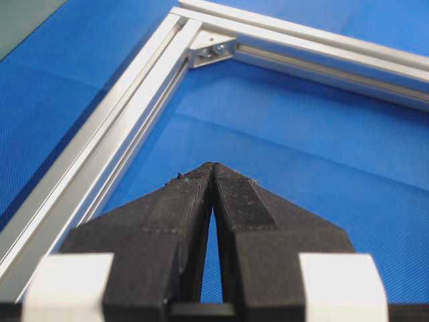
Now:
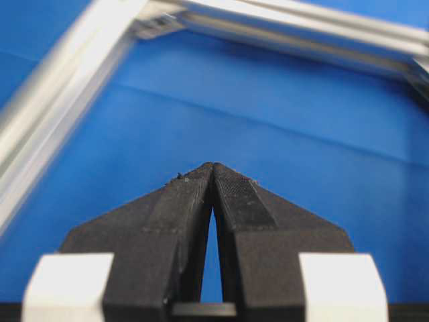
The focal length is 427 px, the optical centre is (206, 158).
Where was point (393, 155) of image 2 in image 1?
out of view
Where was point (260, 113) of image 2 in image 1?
[308, 144]
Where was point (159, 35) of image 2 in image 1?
[209, 63]
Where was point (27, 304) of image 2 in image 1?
on the gripper
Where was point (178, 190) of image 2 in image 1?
on the gripper
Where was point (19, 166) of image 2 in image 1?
[84, 187]
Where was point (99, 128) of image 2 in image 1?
[154, 152]
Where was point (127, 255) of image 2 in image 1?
on the gripper
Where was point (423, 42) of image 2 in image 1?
out of view
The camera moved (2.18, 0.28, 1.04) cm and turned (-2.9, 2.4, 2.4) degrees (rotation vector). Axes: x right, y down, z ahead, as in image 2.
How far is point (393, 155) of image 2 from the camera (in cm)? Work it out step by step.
In image 1: out of view, so can't triangulate
Estimated depth ≈ 28.1 cm
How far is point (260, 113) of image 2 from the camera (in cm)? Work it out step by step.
In image 1: (308, 144)
Lens distortion: small
Without the rotation = (308, 144) rotated by (2.9, -2.4, -2.4) degrees = (288, 119)
Parallax in x = 288 − 260 = 28 px
Pixels from centre = 288 − 206 = 82 px
Depth = (focal length × move right − pixels from centre × move ahead) ÷ parallax = (427 × 2.18 − 82 × 1.04) ÷ 28 = (930.86 − 85.28) ÷ 28 = 845.58 ÷ 28 = 30.2 cm
